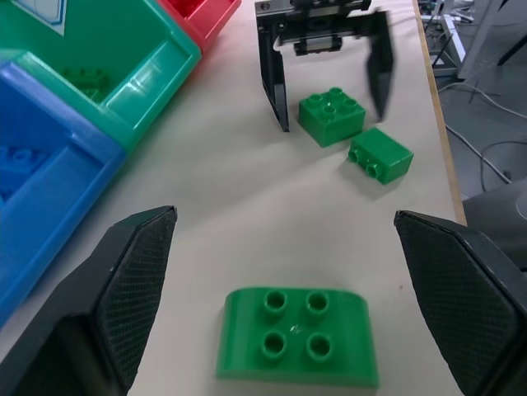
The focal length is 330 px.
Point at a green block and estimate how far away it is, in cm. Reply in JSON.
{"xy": [305, 336], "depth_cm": 11.6}
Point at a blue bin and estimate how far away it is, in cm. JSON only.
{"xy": [59, 161], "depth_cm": 15.4}
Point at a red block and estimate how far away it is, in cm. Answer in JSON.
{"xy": [202, 18], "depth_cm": 26.3}
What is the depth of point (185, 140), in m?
0.23
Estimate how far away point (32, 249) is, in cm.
13.6
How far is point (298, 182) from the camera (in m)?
0.20
